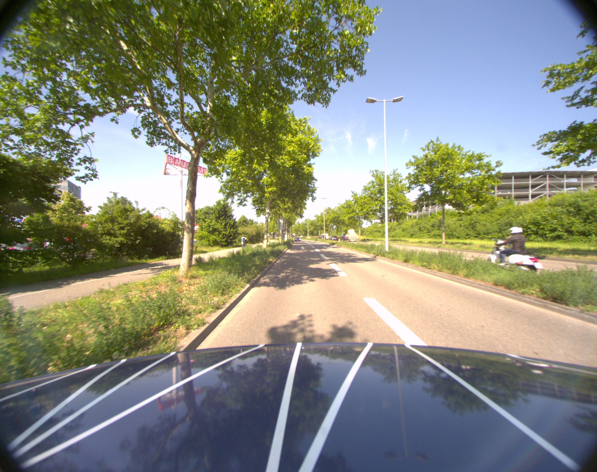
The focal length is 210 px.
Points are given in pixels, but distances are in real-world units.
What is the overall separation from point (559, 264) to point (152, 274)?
48.4 feet

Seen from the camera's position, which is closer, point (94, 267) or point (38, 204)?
point (38, 204)

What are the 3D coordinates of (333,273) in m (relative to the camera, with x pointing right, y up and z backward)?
(1.44, -1.47, -8.89)

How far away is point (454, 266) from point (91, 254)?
16.1 meters

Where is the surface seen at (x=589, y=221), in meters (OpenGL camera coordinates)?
(26.50, 1.57, -19.19)

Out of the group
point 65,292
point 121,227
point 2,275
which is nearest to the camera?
point 65,292

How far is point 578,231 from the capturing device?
1907 centimetres

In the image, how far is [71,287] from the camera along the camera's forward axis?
7.21 meters

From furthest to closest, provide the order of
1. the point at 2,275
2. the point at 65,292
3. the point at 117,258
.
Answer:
the point at 117,258
the point at 2,275
the point at 65,292

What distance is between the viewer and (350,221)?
65.5 metres

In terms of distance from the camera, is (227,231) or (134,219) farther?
(227,231)

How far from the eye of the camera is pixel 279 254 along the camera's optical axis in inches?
591

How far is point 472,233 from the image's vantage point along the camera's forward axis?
1206 inches

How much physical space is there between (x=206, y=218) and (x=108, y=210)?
15302 mm

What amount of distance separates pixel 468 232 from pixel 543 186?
256ft

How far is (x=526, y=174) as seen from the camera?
70.6 m

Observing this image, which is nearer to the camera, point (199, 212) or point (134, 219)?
point (134, 219)

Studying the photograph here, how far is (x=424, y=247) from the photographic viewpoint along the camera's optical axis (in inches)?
857

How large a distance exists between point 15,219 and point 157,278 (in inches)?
188

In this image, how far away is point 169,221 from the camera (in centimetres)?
1755

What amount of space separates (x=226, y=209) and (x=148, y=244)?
15424 millimetres

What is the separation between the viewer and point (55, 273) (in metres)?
8.69

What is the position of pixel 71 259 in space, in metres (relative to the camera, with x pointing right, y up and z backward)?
(-11.53, -1.05, -10.58)
